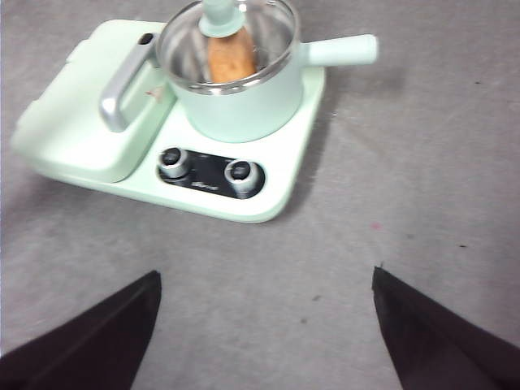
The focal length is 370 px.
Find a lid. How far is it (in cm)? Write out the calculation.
Location: (213, 32)
Endpoints: (157, 47), (292, 47)
Apparent span = 292 - 157 = 135 px
Actual span ≈ 14.9 cm
Distance = focal length * actual span / apparent span = 370 * 14.9 / 135 = 40.8 cm
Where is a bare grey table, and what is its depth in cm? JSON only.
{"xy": [423, 163], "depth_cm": 44.7}
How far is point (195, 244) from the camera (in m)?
0.44
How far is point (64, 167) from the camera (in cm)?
43.2
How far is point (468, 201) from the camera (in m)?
0.41
